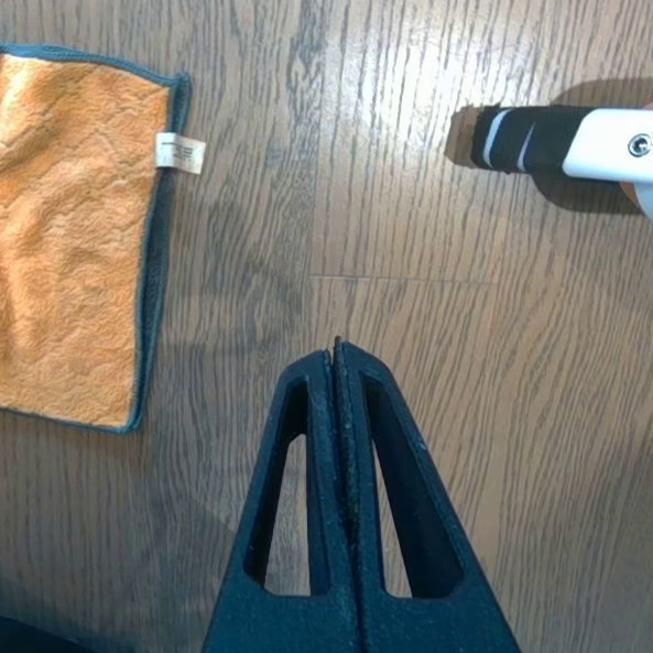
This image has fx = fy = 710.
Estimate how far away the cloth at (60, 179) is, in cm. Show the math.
Actual span ≈ 23.7 cm
Edge pixels: (30, 412), (78, 51)
Span in the image = √((78 − 30)² + (412 − 51)²) = 364 px
Depth = focal length × actual span ÷ span in the image = 710 × 23.7 ÷ 364 = 46.2 cm
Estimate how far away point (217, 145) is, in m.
0.439
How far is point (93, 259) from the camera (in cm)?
46.0
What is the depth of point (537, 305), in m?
0.471
